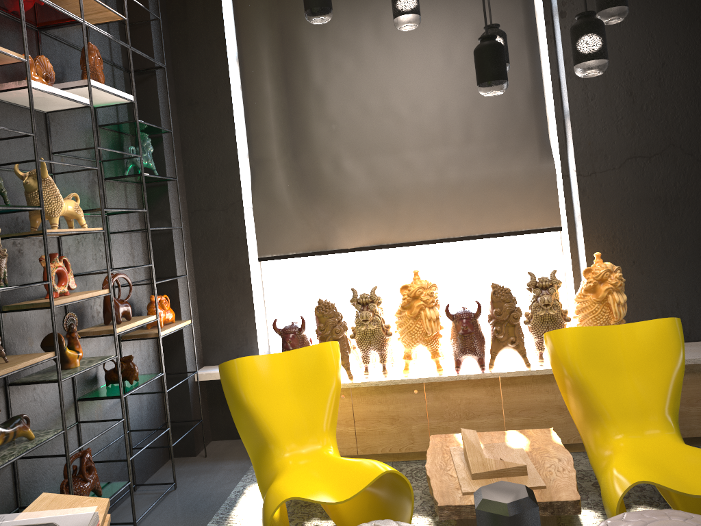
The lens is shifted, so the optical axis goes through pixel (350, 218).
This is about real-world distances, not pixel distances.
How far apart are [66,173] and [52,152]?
0.16m

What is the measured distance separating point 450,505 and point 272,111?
116 inches

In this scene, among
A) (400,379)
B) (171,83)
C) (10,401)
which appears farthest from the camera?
(171,83)

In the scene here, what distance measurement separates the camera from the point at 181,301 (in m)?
4.29

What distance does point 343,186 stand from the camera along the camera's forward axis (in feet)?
14.3

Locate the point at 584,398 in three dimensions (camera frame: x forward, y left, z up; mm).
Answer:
(2862, -1108, -850)

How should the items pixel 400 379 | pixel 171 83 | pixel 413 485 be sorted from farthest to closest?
pixel 171 83 → pixel 400 379 → pixel 413 485

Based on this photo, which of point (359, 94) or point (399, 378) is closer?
point (399, 378)

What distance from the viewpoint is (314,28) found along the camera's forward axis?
4393 millimetres

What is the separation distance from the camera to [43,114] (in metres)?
3.26

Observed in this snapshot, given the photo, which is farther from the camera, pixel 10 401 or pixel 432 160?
pixel 432 160

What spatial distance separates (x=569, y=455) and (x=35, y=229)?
277cm

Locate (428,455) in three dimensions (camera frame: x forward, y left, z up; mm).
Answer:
(3028, -392, -1183)

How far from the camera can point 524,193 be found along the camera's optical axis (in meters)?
4.20

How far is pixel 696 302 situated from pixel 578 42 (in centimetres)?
242

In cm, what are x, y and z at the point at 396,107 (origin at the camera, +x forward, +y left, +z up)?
(434, -33, 80)

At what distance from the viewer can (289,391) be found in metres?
3.13

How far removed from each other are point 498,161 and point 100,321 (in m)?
2.78

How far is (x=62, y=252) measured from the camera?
129 inches

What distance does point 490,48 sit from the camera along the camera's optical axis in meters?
2.37

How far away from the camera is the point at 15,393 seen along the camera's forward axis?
9.28ft

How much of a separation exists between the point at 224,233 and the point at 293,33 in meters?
1.55

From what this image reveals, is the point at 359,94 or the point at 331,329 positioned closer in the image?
the point at 331,329
